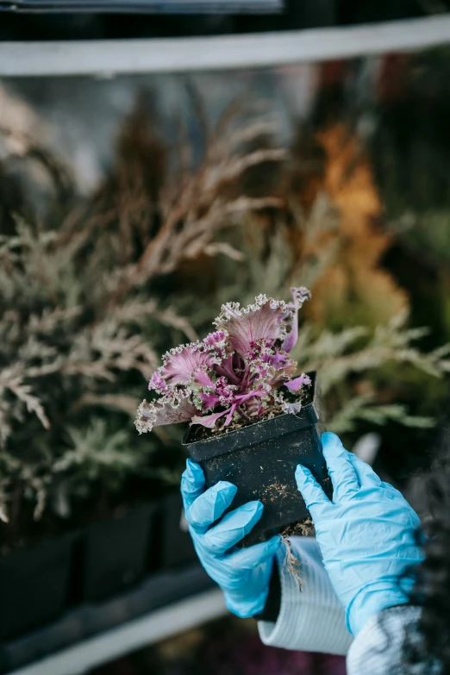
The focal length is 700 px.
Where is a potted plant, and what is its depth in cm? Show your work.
Location: (246, 408)
Opposite edges: (221, 308), (277, 532)
Size in pixels = √((277 − 221)² + (532 − 308)²) = 231 px
Real size ≈ 19.6 cm
Depth = focal length × real size ÷ size in pixels = 700 × 19.6 ÷ 231 = 59.4 cm
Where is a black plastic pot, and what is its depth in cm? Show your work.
Location: (266, 465)
Opposite edges: (208, 485), (318, 432)
Size in pixels = √((318 − 208)² + (485 − 432)²) = 122 px
Real size ≈ 10.6 cm
Depth = focal length × real size ÷ size in pixels = 700 × 10.6 ÷ 122 = 60.8 cm
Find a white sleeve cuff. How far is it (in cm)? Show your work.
Location: (307, 607)
Opposite edges: (299, 537), (312, 651)
Size in pixels = √((312 − 299)² + (651 − 537)²) = 115 px
Real size ≈ 11.5 cm
Depth = focal length × real size ÷ size in pixels = 700 × 11.5 ÷ 115 = 70.0 cm
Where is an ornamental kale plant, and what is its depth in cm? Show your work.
Location: (232, 369)
Opposite edges: (137, 428), (309, 296)
Size in pixels = √((309 − 137)² + (428 − 296)²) = 217 px
Real size ≈ 18.1 cm
Depth = focal length × real size ÷ size in pixels = 700 × 18.1 ÷ 217 = 58.4 cm
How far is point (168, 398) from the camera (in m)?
0.586
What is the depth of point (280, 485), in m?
0.619
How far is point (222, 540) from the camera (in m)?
0.639
